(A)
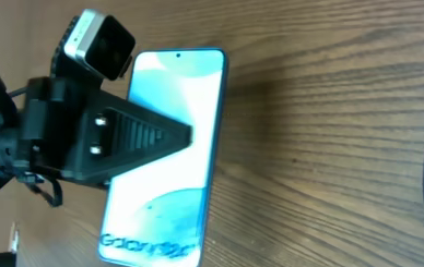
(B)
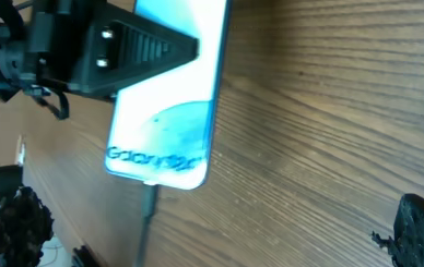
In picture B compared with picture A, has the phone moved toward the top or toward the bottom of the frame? Toward the top
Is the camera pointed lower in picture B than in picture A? Yes
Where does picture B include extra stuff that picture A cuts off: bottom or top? Bottom
